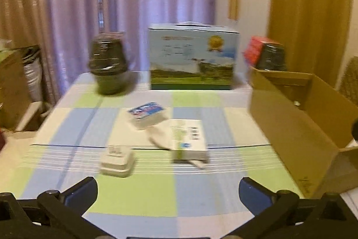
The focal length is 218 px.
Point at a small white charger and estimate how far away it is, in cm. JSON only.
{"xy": [116, 163], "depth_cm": 39.3}
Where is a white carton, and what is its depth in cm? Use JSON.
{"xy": [189, 139], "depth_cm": 45.1}
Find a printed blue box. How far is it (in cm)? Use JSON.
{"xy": [194, 56], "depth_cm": 64.7}
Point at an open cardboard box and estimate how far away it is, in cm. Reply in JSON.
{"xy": [289, 127], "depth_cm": 39.9}
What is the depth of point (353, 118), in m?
0.394
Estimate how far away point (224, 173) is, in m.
0.413
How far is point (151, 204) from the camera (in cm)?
34.9
